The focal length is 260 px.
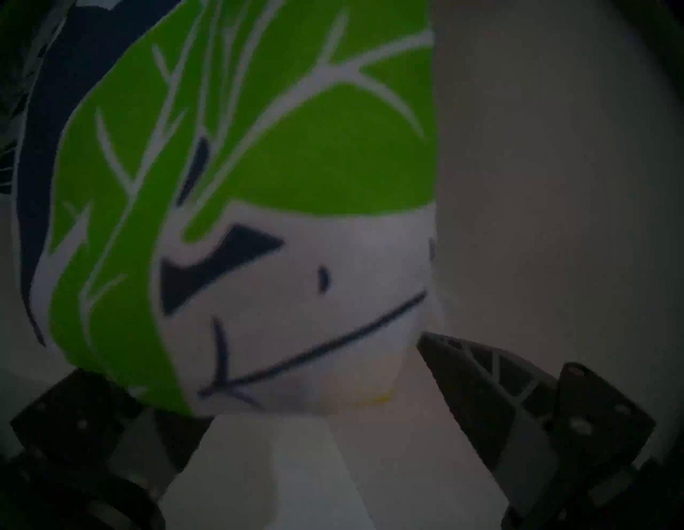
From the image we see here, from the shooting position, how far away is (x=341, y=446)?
13.81 inches

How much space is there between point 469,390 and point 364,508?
0.307 metres

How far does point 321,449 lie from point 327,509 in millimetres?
101

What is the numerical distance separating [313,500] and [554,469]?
0.337 meters

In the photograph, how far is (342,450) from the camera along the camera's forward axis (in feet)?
1.133

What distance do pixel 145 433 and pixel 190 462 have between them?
355mm

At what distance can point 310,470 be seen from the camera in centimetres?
31.5

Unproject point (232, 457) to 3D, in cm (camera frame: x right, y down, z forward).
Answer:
(-14.4, 26.8, 31.6)

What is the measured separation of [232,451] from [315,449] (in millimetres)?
119

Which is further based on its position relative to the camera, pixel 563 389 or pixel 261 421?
pixel 261 421

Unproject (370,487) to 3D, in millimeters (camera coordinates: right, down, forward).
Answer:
(39, 272, 275)

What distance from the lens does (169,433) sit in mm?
62

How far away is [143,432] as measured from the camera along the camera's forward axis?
53 millimetres

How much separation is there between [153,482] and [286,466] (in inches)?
13.50

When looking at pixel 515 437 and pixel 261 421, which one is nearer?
pixel 515 437

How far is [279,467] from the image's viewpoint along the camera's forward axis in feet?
1.025

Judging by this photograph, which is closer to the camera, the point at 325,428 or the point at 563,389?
the point at 563,389

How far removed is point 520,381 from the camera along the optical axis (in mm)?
69

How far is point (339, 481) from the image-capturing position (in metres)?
0.301

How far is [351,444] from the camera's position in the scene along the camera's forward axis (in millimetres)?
338

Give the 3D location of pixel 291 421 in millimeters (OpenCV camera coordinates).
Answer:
(-77, 266, 410)
